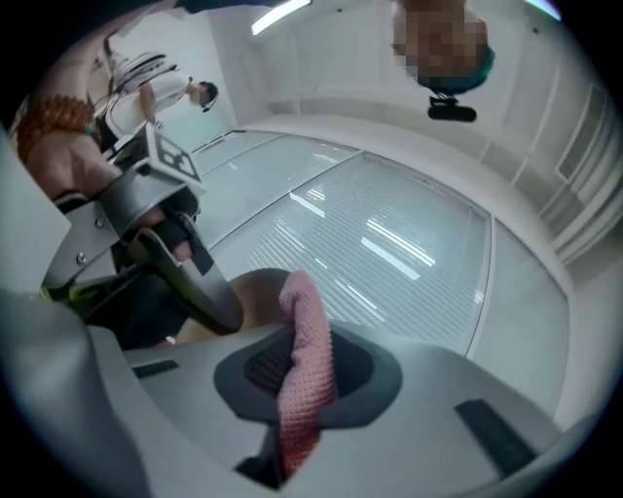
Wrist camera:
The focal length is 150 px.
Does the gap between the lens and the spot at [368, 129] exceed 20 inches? yes
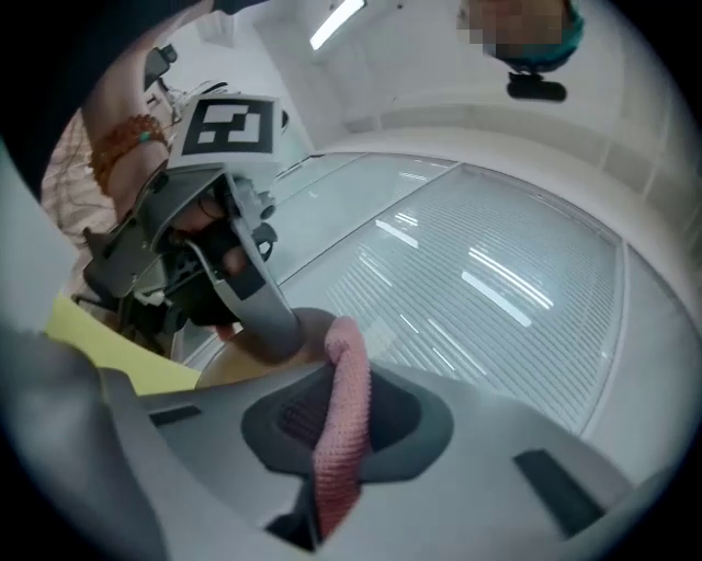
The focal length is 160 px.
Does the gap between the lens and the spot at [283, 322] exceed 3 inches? yes
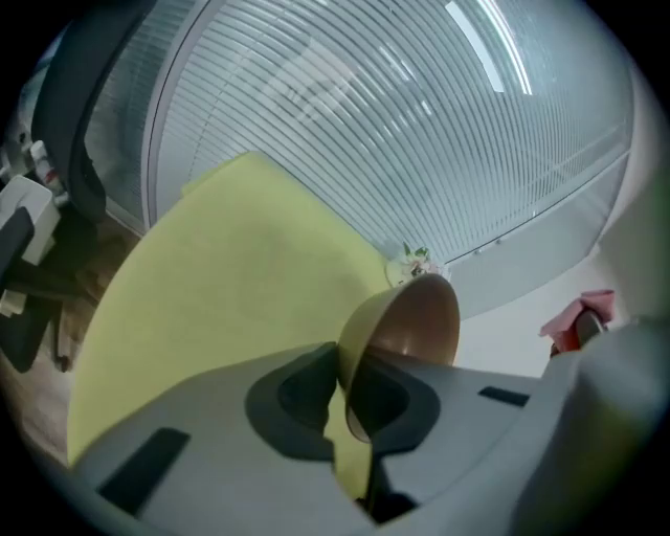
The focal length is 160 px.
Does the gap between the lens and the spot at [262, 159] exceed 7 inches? yes
